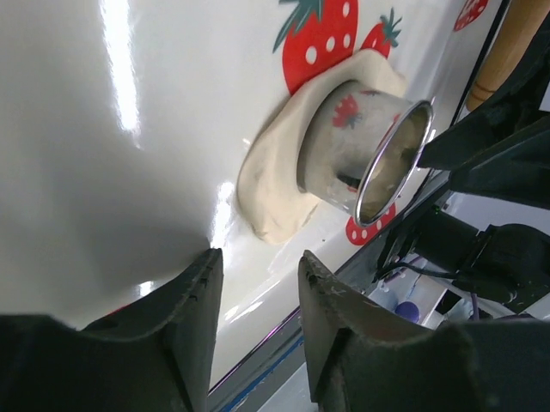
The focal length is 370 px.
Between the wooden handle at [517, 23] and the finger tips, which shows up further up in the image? the wooden handle at [517, 23]
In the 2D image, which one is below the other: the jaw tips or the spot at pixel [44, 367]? the spot at pixel [44, 367]
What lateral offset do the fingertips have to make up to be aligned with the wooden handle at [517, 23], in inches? right 8.3 in
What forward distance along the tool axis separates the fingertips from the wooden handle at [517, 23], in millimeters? 229 mm
